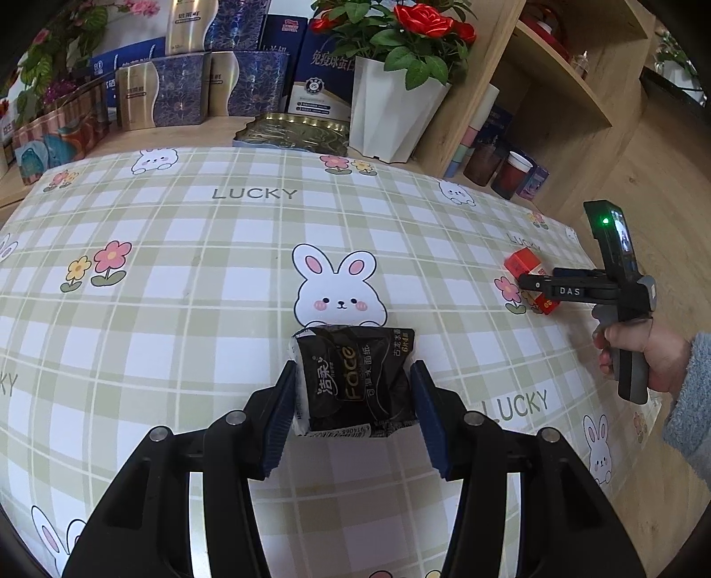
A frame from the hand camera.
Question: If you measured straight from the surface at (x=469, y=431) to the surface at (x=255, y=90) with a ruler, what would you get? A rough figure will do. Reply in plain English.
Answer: Looks like 66 cm.

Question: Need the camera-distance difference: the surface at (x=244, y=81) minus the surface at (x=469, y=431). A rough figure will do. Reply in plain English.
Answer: About 35 cm further away.

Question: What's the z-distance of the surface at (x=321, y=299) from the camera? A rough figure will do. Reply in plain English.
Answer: Looks like 21 cm.

